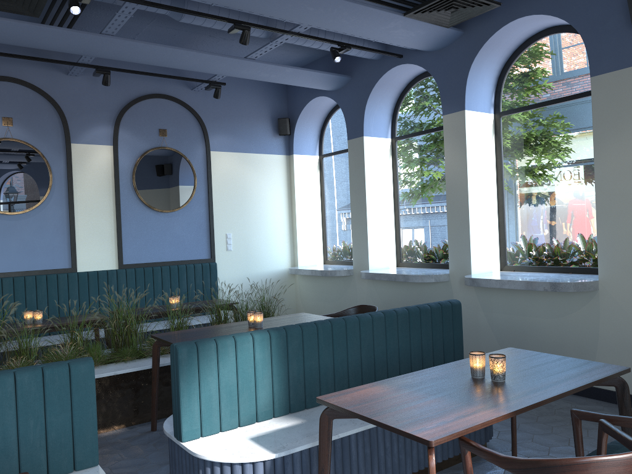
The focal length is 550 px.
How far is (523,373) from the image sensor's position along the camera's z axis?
2.71 metres

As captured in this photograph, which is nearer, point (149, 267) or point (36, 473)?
point (36, 473)

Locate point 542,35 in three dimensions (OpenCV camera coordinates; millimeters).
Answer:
(2223, -1975, 5364)

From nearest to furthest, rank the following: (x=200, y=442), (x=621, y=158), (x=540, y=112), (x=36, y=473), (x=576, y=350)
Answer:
(x=36, y=473) → (x=200, y=442) → (x=621, y=158) → (x=576, y=350) → (x=540, y=112)

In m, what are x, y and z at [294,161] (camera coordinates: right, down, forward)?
(-0.33, -1.13, 8.20)

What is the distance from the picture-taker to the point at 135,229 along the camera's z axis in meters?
6.91

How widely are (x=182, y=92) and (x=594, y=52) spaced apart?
4.97 metres

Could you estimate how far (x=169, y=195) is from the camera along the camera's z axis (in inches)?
282

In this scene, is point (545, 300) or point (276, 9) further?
point (545, 300)

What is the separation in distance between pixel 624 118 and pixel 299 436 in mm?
3520

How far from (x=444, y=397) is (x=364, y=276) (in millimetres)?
4127

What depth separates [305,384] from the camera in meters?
3.24

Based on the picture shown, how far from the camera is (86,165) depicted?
21.6 feet

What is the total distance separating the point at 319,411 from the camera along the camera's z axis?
3.20 meters

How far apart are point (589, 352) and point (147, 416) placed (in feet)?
12.2

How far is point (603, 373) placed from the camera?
8.72 ft

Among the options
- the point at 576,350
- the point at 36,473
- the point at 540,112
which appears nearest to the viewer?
the point at 36,473

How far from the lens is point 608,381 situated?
8.99 feet

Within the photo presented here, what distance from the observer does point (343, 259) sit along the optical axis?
811cm

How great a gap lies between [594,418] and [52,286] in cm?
580

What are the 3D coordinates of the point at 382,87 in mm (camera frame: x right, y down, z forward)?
(817, -1843, 6740)

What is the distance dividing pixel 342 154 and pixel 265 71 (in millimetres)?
2032

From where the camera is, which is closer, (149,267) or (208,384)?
(208,384)
